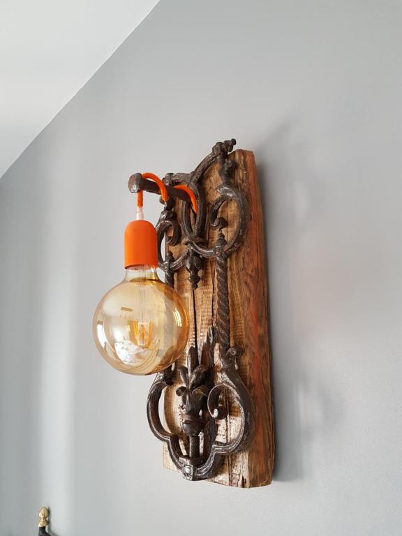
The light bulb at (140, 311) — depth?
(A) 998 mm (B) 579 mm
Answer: A
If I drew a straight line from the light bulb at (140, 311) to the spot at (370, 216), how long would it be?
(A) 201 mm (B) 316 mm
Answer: B
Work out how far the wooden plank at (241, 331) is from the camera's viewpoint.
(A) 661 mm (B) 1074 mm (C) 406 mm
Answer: B
